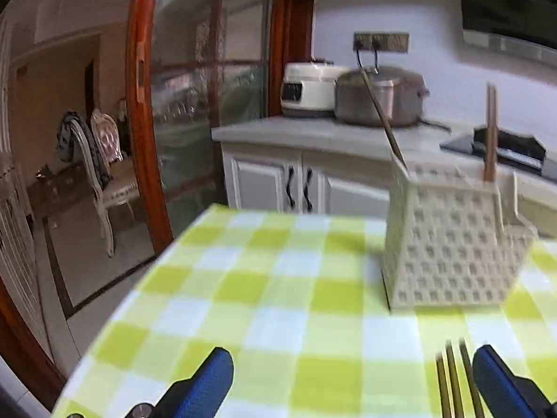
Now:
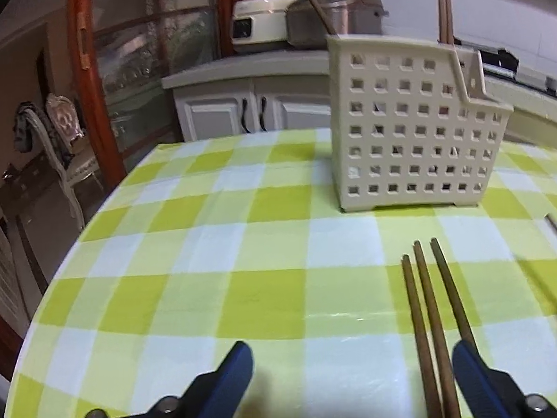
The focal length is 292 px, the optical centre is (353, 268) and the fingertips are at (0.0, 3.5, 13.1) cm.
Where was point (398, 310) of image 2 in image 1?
[431, 398]
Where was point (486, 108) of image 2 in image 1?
[515, 235]
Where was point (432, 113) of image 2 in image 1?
[473, 239]
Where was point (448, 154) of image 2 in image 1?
[481, 273]
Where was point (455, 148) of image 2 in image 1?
[487, 268]
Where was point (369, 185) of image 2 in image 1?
[415, 292]
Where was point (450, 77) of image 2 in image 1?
[491, 211]
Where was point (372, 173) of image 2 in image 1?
[419, 283]
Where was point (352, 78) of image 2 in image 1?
[415, 209]
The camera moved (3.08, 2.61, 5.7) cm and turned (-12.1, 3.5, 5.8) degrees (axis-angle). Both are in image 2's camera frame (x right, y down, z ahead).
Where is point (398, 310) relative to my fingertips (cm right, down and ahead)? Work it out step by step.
Match in image 1: (431, 398)
Lens distortion: too large to triangulate
Depth by eye ≈ 18.4 cm
Right of the camera = (x − centre x) × depth ÷ focal length = (398 − 353) × 18.4 ÷ 292 = 2.8 cm
Down from the camera = (y − centre y) × depth ÷ focal length = (310 − 268) × 18.4 ÷ 292 = 2.6 cm
From the fingertips = (right, down, depth) − fingertips = (2.8, 2.6, 18.4) − (0.0, 3.5, 13.1) = (2.8, -0.9, 5.3) cm
Between the fingers? no
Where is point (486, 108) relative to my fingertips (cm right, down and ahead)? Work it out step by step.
Match in image 1: (515, 235)
Lens distortion: too large to triangulate
Depth by eye ≈ 18.9 cm
Right of the camera ≈ 10.5 cm
Down from the camera ≈ -12.8 cm
From the fingertips = (right, down, depth) − fingertips = (10.5, -12.8, 18.9) − (0.0, 3.5, 13.1) = (10.5, -16.3, 5.8) cm
Between the fingers? no
